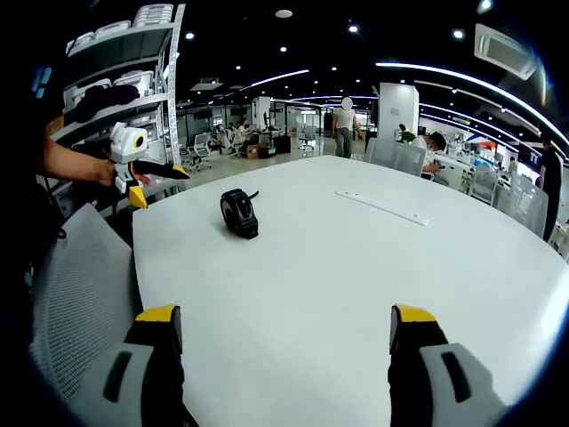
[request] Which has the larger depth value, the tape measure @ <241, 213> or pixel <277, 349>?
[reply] the tape measure @ <241, 213>
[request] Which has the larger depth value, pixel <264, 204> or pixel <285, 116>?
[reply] pixel <285, 116>
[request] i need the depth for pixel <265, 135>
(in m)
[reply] 5.07 m
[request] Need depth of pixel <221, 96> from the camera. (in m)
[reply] 5.07 m
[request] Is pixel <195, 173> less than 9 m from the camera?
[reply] yes
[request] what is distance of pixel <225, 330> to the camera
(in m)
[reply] 0.20 m
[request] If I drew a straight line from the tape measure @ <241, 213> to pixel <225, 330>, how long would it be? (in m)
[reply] 0.22 m
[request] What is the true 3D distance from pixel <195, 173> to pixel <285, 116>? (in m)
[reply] 3.50 m
